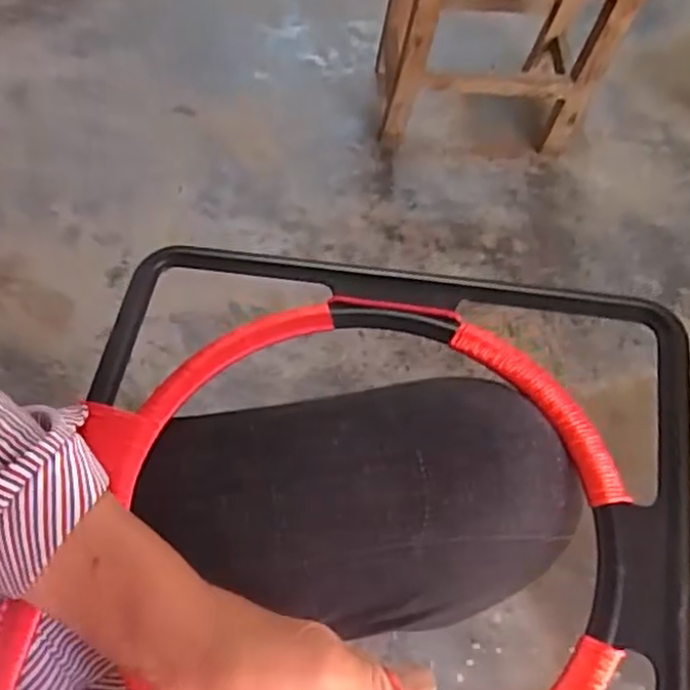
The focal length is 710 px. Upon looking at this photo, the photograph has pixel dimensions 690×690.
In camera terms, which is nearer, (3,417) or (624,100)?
(3,417)

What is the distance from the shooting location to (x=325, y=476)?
13.86 inches

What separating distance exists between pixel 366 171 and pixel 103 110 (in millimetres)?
413

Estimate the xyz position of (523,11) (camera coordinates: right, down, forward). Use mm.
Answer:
(260, -493, 1177)

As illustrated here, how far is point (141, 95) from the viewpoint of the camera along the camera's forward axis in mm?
1110

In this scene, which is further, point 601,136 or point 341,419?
point 601,136

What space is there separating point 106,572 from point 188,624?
1.73 inches

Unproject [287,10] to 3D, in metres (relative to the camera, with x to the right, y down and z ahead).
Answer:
(-0.101, -0.536, 1.227)

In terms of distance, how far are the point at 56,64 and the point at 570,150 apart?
0.807m

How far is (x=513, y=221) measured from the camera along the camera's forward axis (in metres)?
1.078

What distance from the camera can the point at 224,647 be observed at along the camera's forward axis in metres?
0.286

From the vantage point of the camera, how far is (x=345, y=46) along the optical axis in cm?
121.7

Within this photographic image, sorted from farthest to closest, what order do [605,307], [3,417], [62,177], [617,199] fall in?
[617,199], [62,177], [605,307], [3,417]

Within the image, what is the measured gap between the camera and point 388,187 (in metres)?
1.088

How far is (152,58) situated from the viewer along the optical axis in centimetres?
113.9

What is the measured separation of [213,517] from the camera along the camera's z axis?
1.135 ft

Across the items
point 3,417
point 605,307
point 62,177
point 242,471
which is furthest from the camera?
point 62,177

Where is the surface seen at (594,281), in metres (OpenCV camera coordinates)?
(0.346, -0.083, 1.064)

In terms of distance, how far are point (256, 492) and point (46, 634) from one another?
0.449 feet

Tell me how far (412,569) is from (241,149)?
0.884m

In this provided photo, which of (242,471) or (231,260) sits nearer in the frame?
(242,471)

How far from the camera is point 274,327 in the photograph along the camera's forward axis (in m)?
0.420

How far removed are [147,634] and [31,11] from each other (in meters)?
1.219
